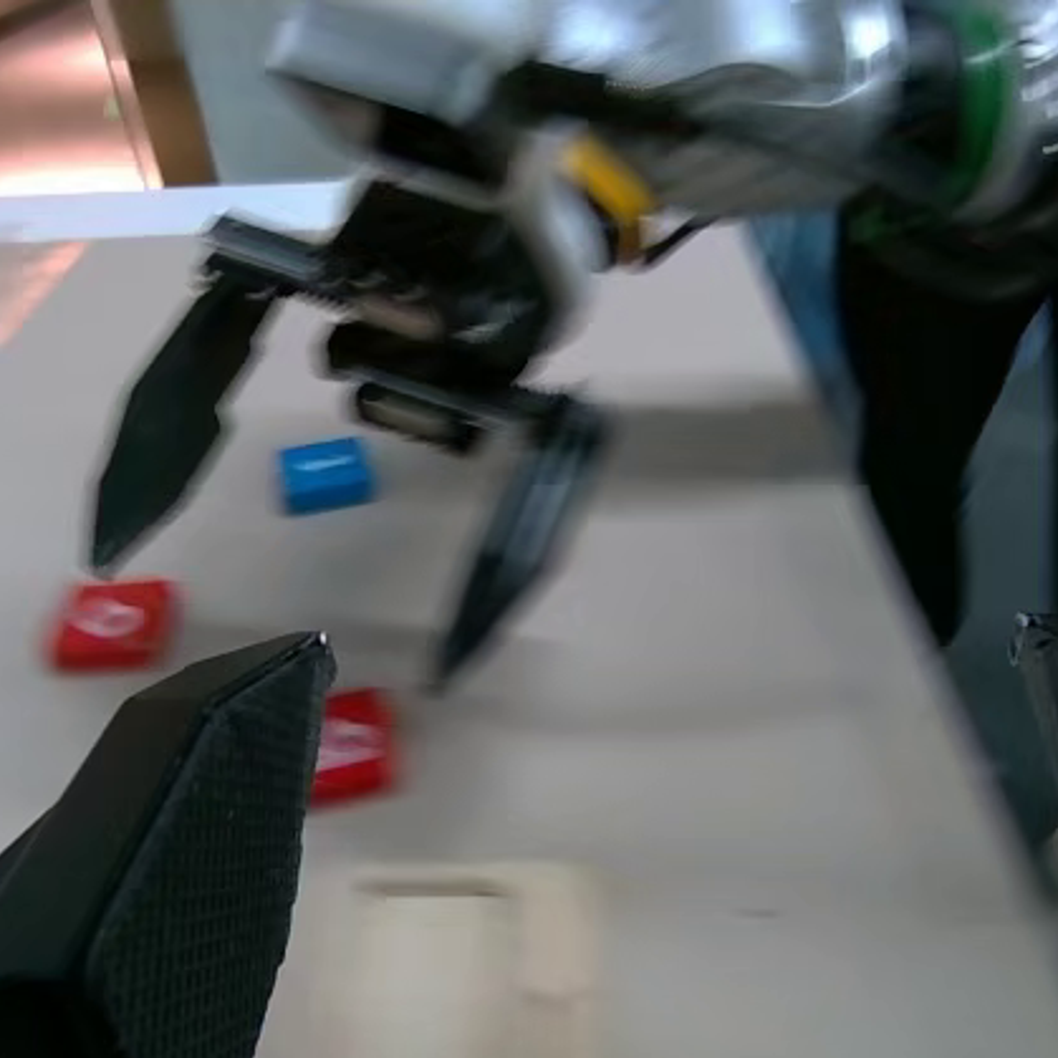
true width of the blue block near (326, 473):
2.9cm
